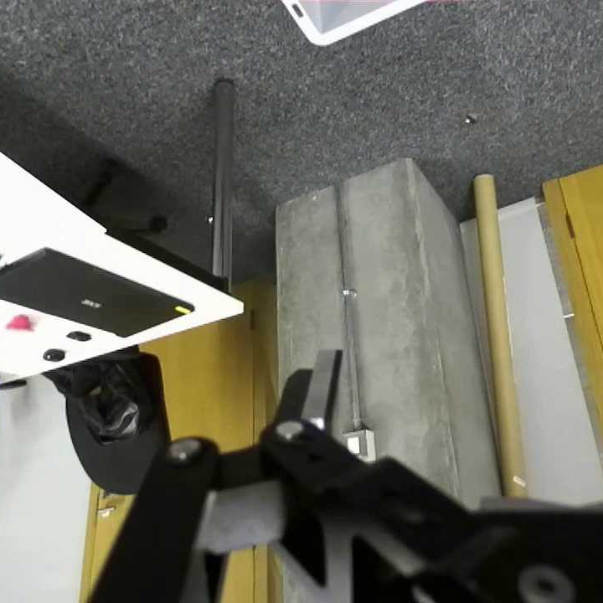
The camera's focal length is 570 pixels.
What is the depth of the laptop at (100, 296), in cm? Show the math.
Actual size ≈ 36.6 cm
Endpoints: (1, 268), (173, 318)
Size in pixels = √((173 − 1)² + (318 − 268)²) = 179 px
Depth = focal length × actual size / size in pixels = 570 × 36.6 / 179 = 116.5 cm
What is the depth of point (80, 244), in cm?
106.9
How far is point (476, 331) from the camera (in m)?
2.287
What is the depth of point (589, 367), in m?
2.013
